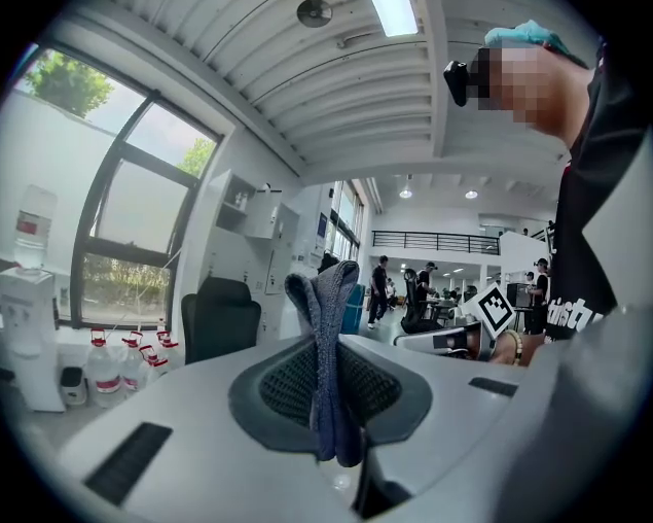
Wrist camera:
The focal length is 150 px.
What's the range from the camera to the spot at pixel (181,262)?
115.0 centimeters
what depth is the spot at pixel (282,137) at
178.9 centimeters
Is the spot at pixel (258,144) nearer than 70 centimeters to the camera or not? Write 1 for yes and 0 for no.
0
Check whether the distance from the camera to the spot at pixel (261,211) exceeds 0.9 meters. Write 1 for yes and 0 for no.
1
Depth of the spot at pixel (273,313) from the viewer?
153.8 centimeters
